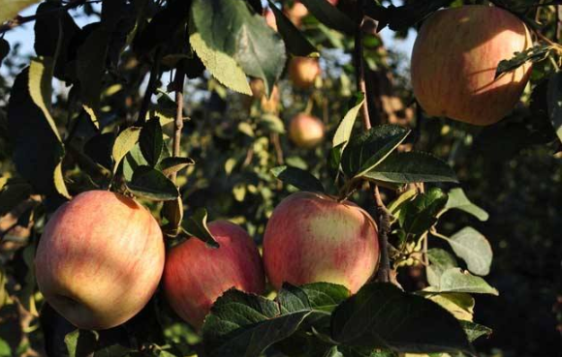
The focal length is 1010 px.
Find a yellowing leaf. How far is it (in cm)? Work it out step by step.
Position in the image: (221, 66)
Endpoints: (190, 36), (251, 94)
Span in the image = sqrt((251 - 190)^2 + (94 - 36)^2) = 84 px
Physical span ≈ 4.8 cm
Distance from the camera = focal length * physical span / span in the image = 1010 * 4.8 / 84 = 57.7 cm
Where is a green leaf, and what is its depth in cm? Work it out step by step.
Position in the image: (396, 322)
Endpoints: (334, 312), (465, 335)
Span in the image = sqrt((465 - 334)^2 + (335 - 312)^2) = 133 px
Physical span ≈ 6.6 cm
Distance from the camera = focal length * physical span / span in the image = 1010 * 6.6 / 133 = 50.1 cm
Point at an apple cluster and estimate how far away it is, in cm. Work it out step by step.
Position in the image: (192, 272)
Endpoints: (35, 266), (375, 243)
Span in the image = sqrt((375 - 35)^2 + (266 - 243)^2) = 341 px
Physical span ≈ 20.4 cm
Distance from the camera = focal length * physical span / span in the image = 1010 * 20.4 / 341 = 60.4 cm
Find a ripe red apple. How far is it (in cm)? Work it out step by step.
Position in the image: (100, 259)
Endpoints: (78, 326), (120, 194)
Span in the image = sqrt((120 - 78)^2 + (326 - 194)^2) = 139 px
Physical span ≈ 8.2 cm
Distance from the camera = focal length * physical span / span in the image = 1010 * 8.2 / 139 = 59.6 cm
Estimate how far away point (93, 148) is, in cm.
66.3
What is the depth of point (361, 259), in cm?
60.2
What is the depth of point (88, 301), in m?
0.598
